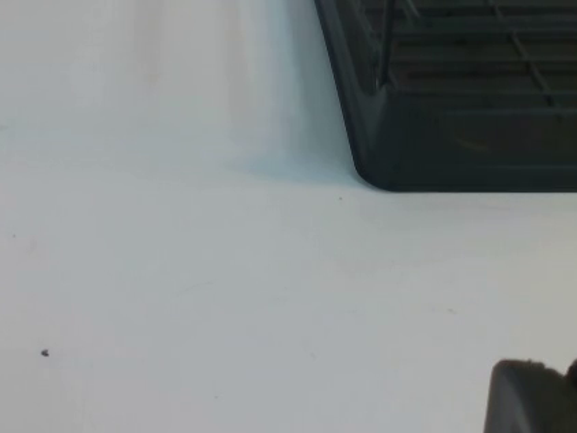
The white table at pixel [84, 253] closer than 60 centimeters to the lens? yes
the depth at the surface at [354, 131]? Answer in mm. It's 398 millimeters away.
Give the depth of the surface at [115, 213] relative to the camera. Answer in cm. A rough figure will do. 36 centimeters from the camera.
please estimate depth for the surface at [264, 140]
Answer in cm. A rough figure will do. It's roughly 41 centimeters from the lens.
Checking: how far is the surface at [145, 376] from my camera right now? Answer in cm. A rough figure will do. Somewhere near 29 centimeters.
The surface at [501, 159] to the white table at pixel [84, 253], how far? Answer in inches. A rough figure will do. Roughly 7 inches in a straight line.
